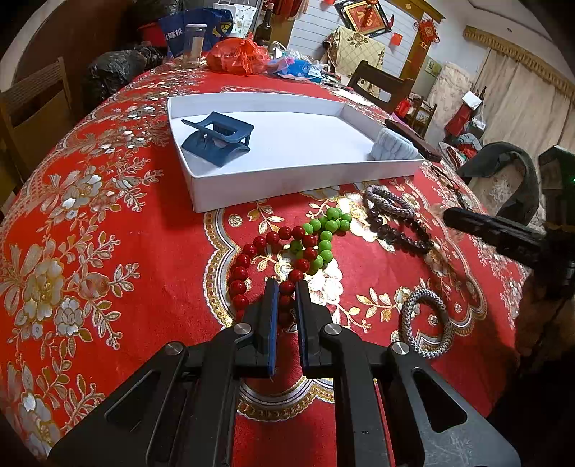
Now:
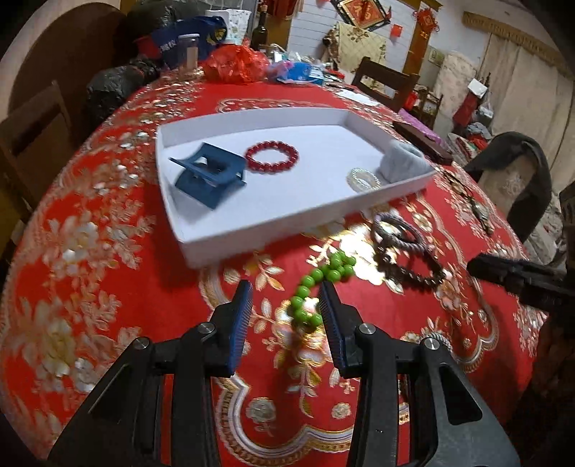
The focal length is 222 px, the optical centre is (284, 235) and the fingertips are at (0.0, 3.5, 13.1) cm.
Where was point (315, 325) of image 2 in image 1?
[316, 268]
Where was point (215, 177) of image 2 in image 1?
[225, 137]
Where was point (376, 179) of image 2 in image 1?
[368, 159]
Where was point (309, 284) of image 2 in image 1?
[309, 231]
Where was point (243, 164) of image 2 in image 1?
[249, 130]
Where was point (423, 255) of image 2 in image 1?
[412, 225]
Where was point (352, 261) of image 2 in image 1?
[348, 217]
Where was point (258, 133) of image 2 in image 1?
[261, 114]
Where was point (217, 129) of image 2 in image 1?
[223, 106]
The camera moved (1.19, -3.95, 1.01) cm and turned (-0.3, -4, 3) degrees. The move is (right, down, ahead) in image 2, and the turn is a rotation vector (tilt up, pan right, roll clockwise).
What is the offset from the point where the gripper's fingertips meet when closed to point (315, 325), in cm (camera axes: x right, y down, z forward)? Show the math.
Match in image 1: (316, 268)
Lens distortion: too large to triangulate
Depth by eye ≈ 13.4 cm
Right of the camera ≈ 2.0 cm
Down from the camera ≈ 5.8 cm
Offset = (right, down, depth) - fingertips = (2.0, 5.8, 13.4) - (0.0, 3.5, 13.1) = (2.0, 2.3, 0.3) cm
Would closing now pinch that exact spot? no
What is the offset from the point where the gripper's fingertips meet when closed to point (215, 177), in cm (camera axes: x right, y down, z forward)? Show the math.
Match in image 1: (225, 137)
Lens distortion: too large to triangulate
Depth by eye ≈ 18.0 cm
Right of the camera ≈ -5.9 cm
Down from the camera ≈ -5.0 cm
Offset = (right, down, depth) - fingertips = (-5.9, -5.0, 18.0) - (0.0, 3.5, 13.1) = (-5.9, -8.5, 4.9) cm
Would closing now pinch that exact spot? no
